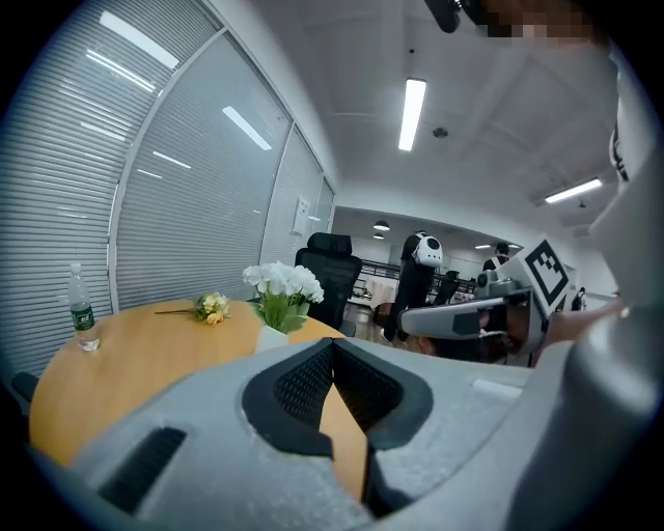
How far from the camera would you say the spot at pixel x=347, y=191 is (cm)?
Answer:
330.7 cm.
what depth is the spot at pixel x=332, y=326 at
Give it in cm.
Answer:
101.4 cm.
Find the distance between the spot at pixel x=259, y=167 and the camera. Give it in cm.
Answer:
108.3 cm.
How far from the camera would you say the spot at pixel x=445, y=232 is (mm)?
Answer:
3937 mm.
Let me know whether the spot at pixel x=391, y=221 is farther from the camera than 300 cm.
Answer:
Yes.
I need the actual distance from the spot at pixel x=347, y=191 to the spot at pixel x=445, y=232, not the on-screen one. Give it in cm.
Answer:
310.8 cm.
